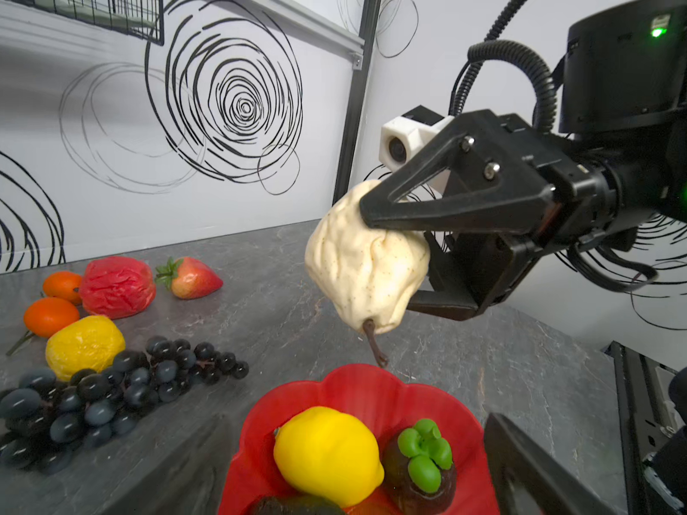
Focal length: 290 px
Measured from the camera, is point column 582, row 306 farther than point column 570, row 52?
Yes
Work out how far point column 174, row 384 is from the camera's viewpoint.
The distance between the camera and point column 174, row 384 comes out to 28.0 cm.
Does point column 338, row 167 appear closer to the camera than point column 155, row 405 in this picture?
No
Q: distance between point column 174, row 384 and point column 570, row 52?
distance from point column 174, row 384 to point column 570, row 52 is roughly 39.1 cm
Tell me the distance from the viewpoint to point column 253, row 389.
From the lens, point column 253, row 389 is about 32.0 cm away.
